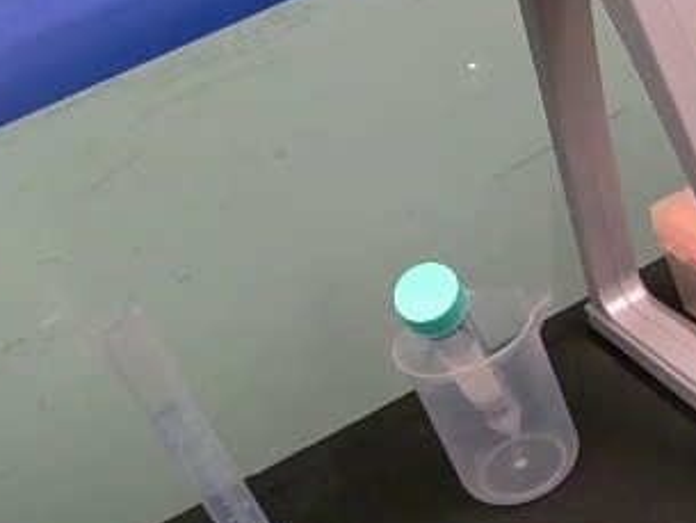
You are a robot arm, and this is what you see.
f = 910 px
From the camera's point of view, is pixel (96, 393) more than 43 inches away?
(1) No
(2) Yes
(1)
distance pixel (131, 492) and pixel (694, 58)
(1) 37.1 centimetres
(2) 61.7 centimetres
(2)
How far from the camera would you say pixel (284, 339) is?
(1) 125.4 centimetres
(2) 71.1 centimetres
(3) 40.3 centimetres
(2)
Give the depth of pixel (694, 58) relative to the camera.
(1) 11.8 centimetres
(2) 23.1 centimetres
(2)
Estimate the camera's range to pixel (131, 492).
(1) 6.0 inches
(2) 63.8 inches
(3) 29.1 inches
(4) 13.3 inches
(3)
